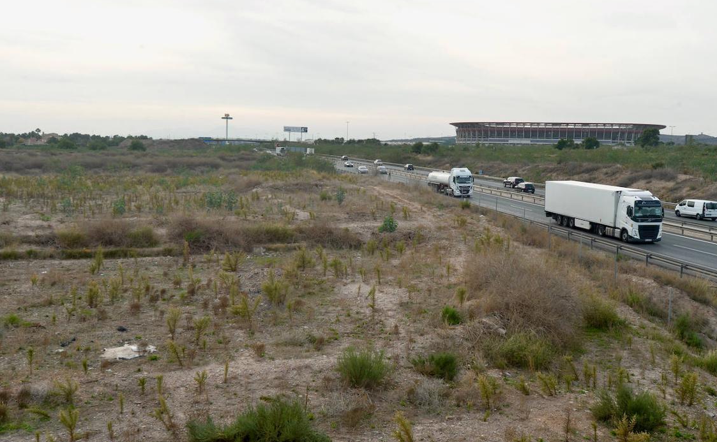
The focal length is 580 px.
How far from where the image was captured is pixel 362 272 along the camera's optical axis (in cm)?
2063

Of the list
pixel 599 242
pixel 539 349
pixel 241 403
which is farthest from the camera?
pixel 599 242

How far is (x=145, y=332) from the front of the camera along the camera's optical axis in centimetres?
1467

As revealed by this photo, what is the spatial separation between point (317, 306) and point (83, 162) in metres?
68.4

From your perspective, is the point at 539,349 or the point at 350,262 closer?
the point at 539,349

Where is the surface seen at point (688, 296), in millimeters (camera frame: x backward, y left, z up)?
(-20021, -11331, -2588)

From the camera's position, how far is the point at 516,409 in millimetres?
10992

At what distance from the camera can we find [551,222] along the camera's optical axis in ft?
127

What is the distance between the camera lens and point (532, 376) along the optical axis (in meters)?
12.9

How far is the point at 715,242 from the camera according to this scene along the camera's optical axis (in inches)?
1278

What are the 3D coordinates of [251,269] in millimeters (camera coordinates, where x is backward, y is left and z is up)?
(-22337, 4156, -1891)

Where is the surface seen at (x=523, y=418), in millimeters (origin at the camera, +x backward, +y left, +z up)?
(-10547, -2991, -3587)

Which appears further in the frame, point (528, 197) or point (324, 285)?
point (528, 197)

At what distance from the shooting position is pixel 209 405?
34.4 feet

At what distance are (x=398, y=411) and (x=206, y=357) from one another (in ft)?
16.1

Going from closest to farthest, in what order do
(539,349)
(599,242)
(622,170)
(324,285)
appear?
(539,349) < (324,285) < (599,242) < (622,170)

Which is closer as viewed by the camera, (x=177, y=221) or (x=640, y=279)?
(x=640, y=279)

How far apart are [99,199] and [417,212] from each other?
72.1 feet

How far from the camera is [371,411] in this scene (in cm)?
1058

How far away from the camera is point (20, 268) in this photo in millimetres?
21718

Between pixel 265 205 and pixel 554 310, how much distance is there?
26.8 m

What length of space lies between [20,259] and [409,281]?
15.8m

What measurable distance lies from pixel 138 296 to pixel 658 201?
26.4 m
